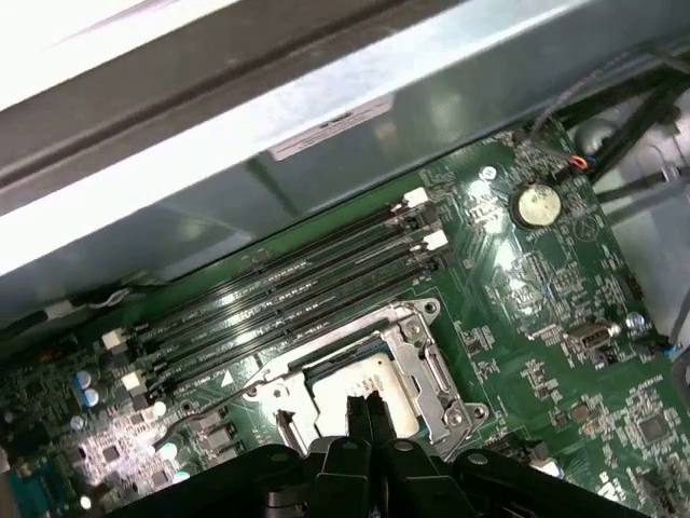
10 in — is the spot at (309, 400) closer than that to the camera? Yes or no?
yes

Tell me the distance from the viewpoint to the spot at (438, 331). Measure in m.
0.205 m or so.

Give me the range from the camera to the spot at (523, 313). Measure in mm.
Its depth is about 205 mm.

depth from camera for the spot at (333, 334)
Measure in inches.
Roughly 8.0 in.

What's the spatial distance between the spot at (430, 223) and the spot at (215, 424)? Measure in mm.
About 139 mm, straight-line.

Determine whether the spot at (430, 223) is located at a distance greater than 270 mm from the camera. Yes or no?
no

